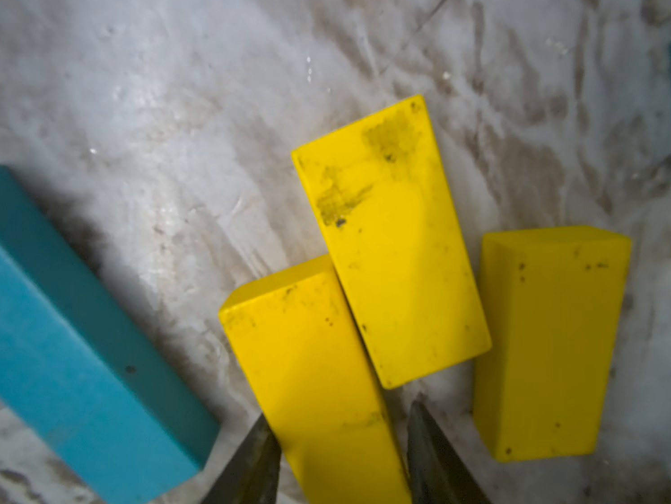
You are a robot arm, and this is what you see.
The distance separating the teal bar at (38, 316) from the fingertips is 8.4 centimeters.
